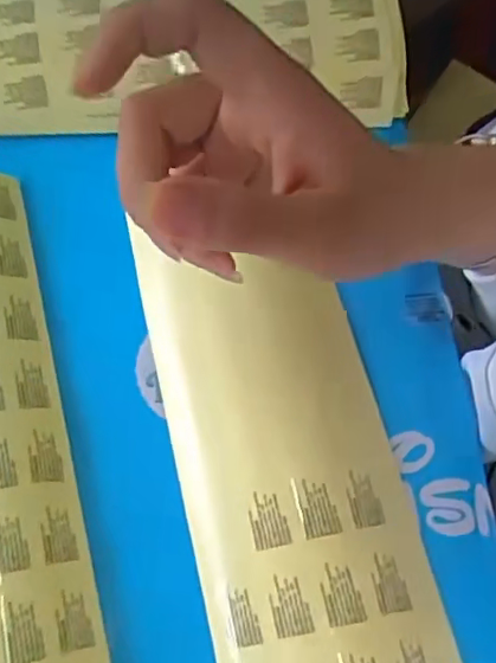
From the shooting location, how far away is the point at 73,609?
28.5cm

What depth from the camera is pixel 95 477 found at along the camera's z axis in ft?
1.076

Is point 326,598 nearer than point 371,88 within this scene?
Yes

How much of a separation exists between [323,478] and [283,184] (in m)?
0.152

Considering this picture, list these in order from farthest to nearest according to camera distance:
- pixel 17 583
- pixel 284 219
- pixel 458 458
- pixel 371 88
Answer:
1. pixel 371 88
2. pixel 458 458
3. pixel 17 583
4. pixel 284 219

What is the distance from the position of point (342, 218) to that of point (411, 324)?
16.5 centimetres

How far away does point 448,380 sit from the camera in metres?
0.371

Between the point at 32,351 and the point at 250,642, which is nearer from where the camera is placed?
the point at 250,642

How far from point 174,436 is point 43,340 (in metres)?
0.086

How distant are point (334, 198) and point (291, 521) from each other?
153 mm

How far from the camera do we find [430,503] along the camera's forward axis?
0.327 m

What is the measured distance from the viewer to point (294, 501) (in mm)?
304

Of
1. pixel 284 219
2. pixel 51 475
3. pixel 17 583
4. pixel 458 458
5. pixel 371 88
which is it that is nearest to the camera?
pixel 284 219

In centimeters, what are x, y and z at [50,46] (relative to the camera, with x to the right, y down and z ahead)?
(-11.1, -15.9, 37.7)

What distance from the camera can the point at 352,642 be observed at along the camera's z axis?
281 mm

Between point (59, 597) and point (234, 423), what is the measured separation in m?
0.111

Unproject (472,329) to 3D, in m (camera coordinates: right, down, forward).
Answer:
(0.163, 0.000, 0.505)

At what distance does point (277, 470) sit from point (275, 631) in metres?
0.070

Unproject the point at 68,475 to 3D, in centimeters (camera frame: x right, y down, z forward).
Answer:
(-8.7, 7.0, 31.3)

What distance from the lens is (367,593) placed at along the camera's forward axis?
0.951ft

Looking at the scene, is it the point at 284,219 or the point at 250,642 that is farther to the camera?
the point at 250,642

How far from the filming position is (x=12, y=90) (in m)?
0.379

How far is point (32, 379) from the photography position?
0.326 meters
